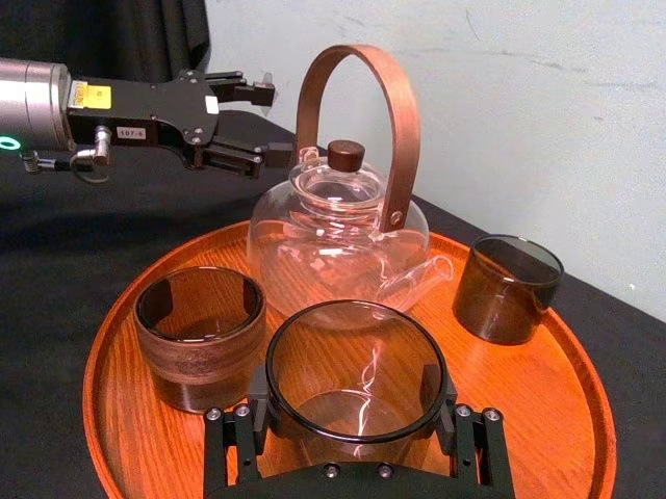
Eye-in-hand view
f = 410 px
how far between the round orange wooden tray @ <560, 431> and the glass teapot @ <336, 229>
18.7 centimetres.

